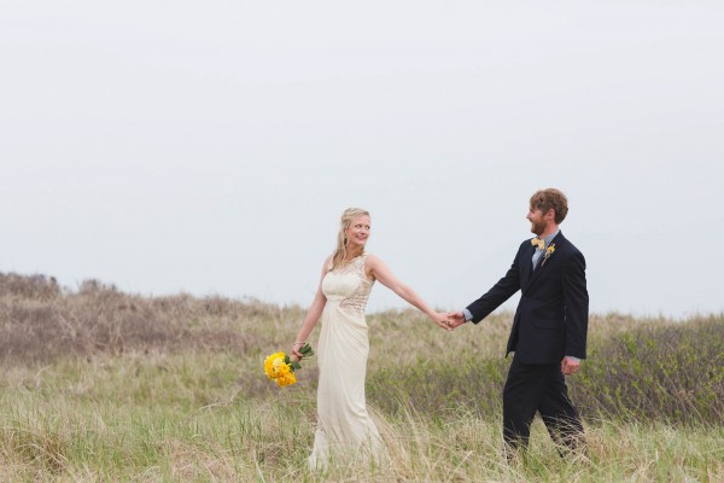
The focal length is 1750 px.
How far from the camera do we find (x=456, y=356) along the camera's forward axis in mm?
30609

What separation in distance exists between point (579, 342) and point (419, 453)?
1.47 m

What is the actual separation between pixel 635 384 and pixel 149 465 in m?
7.22

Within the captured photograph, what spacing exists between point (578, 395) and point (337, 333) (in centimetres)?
755

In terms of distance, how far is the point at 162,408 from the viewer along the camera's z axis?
979 inches

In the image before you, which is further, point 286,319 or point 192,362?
point 286,319

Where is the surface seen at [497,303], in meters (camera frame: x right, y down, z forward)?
(1.16, 0.53, 14.99)

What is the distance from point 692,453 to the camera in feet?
42.6

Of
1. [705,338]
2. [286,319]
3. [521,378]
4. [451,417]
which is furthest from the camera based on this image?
[286,319]

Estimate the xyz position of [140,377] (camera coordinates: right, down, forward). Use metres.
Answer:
(-3.79, 2.33, 30.00)

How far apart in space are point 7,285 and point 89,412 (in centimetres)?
2806

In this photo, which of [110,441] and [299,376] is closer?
[110,441]

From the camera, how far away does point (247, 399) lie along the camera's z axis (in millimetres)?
26781

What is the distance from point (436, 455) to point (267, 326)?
25173mm

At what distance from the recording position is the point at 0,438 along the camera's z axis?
1590cm

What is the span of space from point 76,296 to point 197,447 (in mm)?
30585

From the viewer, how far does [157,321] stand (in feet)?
127

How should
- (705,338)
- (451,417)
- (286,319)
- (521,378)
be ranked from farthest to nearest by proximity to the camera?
(286,319) → (705,338) → (451,417) → (521,378)

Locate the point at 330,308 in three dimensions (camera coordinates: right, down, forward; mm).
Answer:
(-270, 565, 14766)

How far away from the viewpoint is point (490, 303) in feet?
49.1

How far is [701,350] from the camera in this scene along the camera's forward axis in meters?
24.0

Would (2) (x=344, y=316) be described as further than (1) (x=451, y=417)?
No

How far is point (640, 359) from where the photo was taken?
23.6 meters
